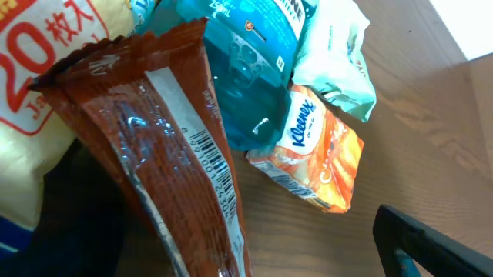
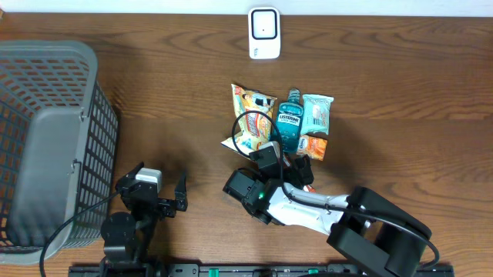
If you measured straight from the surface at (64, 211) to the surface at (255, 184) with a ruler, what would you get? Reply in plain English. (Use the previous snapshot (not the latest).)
In the real scene, the surface at (64, 211) and the surface at (255, 184) are separated by 8.8 cm, point to point.

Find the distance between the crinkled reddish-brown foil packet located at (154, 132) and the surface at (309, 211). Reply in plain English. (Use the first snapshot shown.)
The crinkled reddish-brown foil packet located at (154, 132) and the surface at (309, 211) are 13.3 cm apart.

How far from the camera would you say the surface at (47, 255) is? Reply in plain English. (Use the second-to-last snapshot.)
In camera coordinates, the surface at (47, 255) has a depth of 6.4 cm.

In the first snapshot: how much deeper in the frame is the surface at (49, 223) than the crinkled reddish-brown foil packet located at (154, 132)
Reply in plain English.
From the viewpoint, the surface at (49, 223) is farther than the crinkled reddish-brown foil packet located at (154, 132) by approximately 2.2 cm.

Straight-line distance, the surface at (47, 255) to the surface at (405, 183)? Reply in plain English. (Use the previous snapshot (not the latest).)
A straight line from the surface at (47, 255) to the surface at (405, 183) would be 29.8 cm long.

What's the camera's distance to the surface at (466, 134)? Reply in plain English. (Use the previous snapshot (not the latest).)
The surface at (466, 134) is at a depth of 48.4 cm.

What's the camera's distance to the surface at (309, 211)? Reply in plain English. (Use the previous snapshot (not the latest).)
The camera's distance to the surface at (309, 211) comes out to 16.5 cm.

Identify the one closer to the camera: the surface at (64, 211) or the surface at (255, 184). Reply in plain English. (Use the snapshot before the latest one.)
Of the surface at (64, 211) and the surface at (255, 184), the one in front from the camera's view is the surface at (64, 211).

